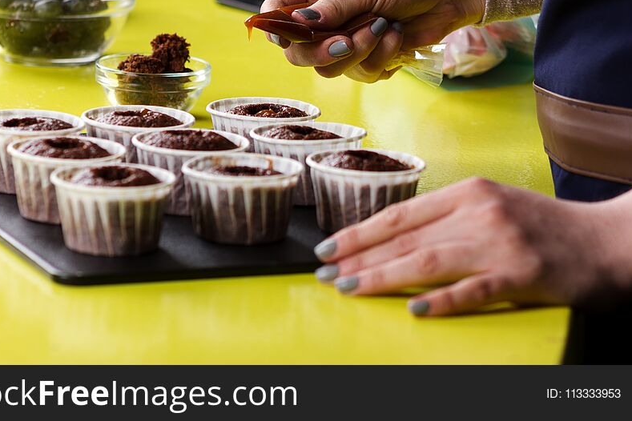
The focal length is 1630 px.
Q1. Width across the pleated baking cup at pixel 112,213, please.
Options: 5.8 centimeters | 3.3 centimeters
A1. 5.8 centimeters

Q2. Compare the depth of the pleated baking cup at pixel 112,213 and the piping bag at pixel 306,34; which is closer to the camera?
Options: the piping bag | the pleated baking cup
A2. the pleated baking cup

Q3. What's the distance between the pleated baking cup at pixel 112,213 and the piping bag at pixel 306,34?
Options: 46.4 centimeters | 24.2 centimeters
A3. 24.2 centimeters

